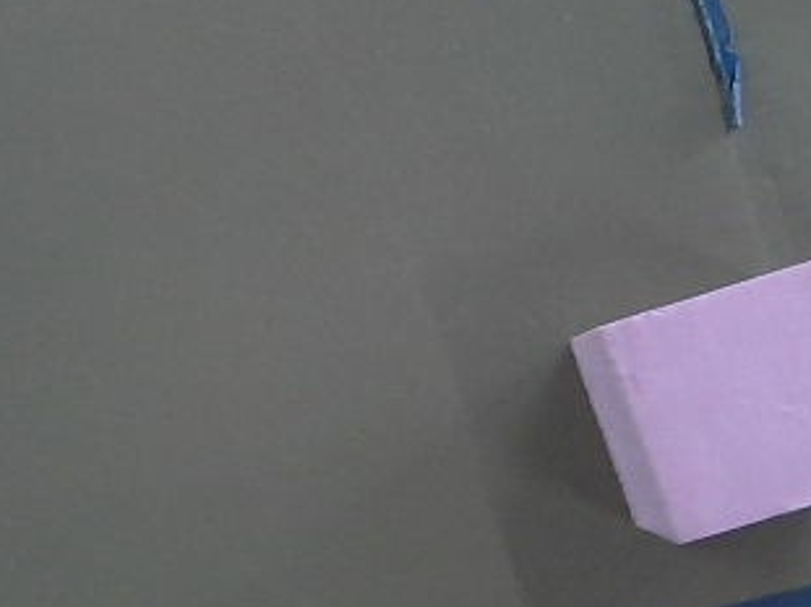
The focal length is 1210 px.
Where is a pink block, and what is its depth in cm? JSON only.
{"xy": [736, 402], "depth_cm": 31.2}
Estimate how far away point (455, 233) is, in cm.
38.1
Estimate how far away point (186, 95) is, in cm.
39.1
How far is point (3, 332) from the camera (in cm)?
38.6
